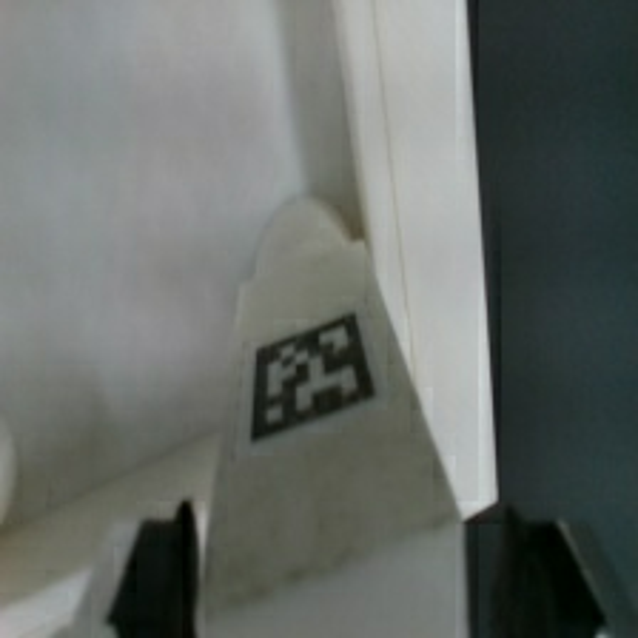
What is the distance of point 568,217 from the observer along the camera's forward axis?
0.494ft

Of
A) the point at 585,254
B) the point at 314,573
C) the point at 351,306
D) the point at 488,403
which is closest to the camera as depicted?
the point at 314,573

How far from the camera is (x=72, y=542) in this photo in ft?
0.47

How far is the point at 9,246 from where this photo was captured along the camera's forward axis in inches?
5.28

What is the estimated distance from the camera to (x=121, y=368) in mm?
146

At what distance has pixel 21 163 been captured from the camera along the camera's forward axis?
0.13 meters

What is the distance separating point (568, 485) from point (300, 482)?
148 millimetres

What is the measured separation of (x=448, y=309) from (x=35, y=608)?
129 mm

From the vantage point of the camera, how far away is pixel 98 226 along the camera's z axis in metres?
0.14

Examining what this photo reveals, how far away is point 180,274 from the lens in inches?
5.55

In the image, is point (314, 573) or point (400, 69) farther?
point (400, 69)

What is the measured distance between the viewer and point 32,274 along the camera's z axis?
0.448 feet

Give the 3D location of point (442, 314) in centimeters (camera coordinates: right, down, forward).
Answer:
(3.3, 0.0, 12.5)

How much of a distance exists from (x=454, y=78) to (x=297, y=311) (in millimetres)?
51

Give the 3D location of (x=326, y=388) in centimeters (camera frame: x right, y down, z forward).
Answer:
(0.0, 0.7, 7.9)

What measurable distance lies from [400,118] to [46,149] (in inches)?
3.93

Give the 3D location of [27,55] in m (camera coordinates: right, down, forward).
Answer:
(-0.081, -0.040, 0.123)

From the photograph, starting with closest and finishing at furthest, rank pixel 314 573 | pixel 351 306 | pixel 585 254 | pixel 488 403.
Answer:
1. pixel 314 573
2. pixel 351 306
3. pixel 488 403
4. pixel 585 254

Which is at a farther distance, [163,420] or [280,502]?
[163,420]

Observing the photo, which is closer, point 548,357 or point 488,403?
point 488,403

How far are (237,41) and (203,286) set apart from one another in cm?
4.4

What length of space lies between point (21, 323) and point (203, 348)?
55 millimetres

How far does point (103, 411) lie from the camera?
14.8 centimetres
